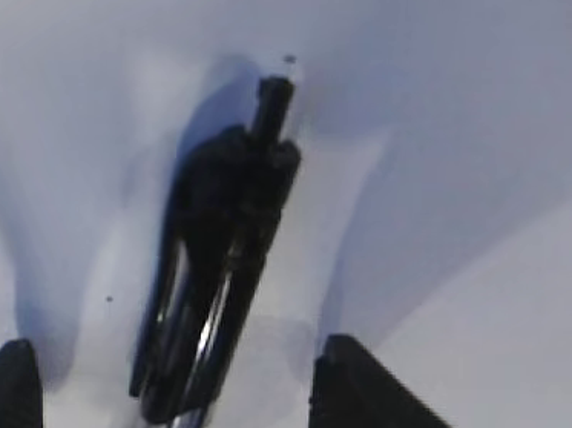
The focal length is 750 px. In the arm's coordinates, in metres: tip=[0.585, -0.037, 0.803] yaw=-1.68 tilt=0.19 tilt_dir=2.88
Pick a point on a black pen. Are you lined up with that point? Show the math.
Black pen: at (201, 324)
Spot straight below the gripper: (172, 360)
Offset right in the picture ≈ 0.005 m
Offset up in the picture ≈ 0.012 m
Picture right, in the arm's axes = (cos(yaw), sin(yaw)) = (cos(-1.68), sin(-1.68)) = (-0.109, -0.994)
Picture up, in the arm's axes = (-sin(yaw), cos(yaw)) = (0.994, -0.109)
Move = offset right * picture right + offset up * picture up = 0.005 * (-0.109, -0.994) + 0.012 * (0.994, -0.109) = (0.011, -0.006) m
Target = tip + move = (0.585, -0.037) + (0.011, -0.006) = (0.596, -0.043) m
Distance to move = sqrt(0.011^2 + (-0.006)^2) = 0.013 m
Lined up (within 0.02 m)? 0.013 < 0.02, so yes
